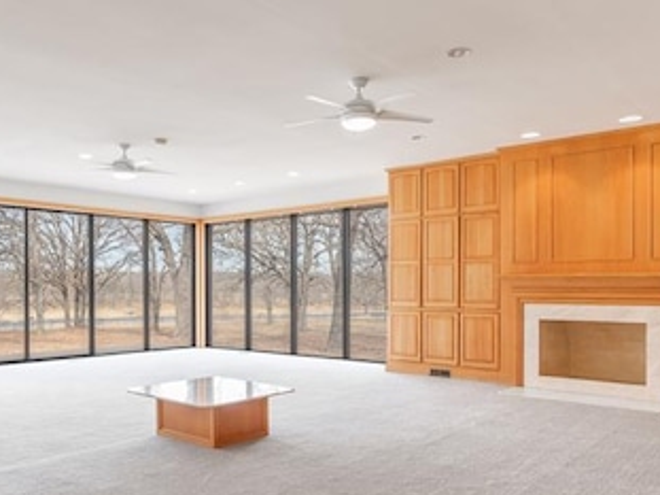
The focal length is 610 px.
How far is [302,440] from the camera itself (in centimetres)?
479

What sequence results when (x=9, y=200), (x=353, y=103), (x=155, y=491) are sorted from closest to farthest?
(x=155, y=491), (x=353, y=103), (x=9, y=200)

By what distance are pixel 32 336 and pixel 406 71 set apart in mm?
8860

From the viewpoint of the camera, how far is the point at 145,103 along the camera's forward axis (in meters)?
5.55

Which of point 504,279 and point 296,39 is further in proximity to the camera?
point 504,279

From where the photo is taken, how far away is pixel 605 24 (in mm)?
4203

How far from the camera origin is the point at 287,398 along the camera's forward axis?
665 centimetres

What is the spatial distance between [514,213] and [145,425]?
16.6 feet

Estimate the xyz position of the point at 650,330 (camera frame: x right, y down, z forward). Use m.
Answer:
(3.36, 0.90, 6.69)

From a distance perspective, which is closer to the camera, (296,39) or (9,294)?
(296,39)

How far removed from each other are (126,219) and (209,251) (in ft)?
5.90

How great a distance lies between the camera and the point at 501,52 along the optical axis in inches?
181

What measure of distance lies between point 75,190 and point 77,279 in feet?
5.87

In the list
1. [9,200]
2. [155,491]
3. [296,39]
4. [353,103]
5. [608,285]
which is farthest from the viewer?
[9,200]

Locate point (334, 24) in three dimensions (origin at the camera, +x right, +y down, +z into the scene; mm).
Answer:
(6, -1418, 3990)

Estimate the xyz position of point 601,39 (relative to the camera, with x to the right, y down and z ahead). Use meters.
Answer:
(1.85, -1.42, 4.45)

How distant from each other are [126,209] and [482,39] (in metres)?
8.35

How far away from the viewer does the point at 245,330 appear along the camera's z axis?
11.7 meters

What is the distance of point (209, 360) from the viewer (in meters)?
10.1

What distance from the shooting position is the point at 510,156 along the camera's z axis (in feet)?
25.6

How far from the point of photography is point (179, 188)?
34.1 feet

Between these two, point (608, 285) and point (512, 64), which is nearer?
point (512, 64)

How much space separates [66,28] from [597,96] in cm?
453
